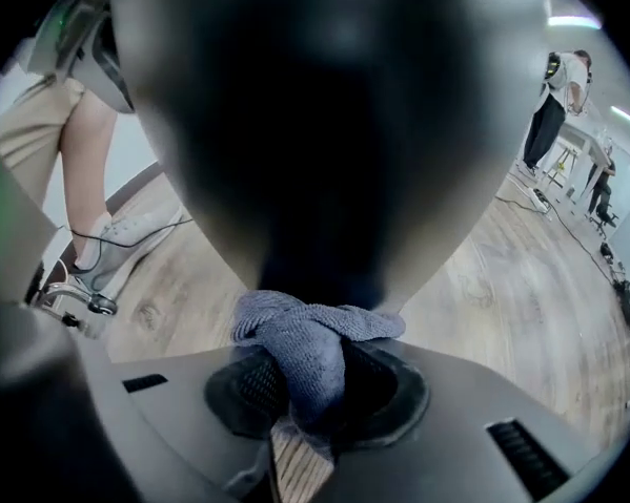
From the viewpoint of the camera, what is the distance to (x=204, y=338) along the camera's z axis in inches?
6.39

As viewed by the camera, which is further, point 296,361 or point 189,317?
point 189,317

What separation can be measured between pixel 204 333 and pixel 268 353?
0.163 m

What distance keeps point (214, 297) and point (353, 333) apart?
20.6 cm

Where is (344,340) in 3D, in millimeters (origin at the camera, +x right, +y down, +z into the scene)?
(15, 47, 76)

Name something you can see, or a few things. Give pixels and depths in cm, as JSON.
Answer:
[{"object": "bunched grey-blue cloth", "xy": [312, 339], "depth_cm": 6.9}]

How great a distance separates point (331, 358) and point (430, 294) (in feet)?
0.602

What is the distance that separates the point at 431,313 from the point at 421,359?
0.498ft

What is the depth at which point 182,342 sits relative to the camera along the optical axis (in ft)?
0.512

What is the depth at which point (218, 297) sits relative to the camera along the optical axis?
0.656 ft

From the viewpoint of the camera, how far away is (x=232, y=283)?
0.705 feet

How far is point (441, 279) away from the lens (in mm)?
192

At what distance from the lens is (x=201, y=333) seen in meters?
0.166

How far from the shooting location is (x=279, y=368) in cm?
6.7

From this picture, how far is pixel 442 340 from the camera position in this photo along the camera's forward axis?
141 millimetres

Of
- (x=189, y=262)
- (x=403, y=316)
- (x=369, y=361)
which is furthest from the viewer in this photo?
(x=189, y=262)

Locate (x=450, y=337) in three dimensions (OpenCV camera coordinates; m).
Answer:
(0.163, 0.104, 0.141)

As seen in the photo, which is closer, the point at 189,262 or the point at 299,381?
the point at 299,381
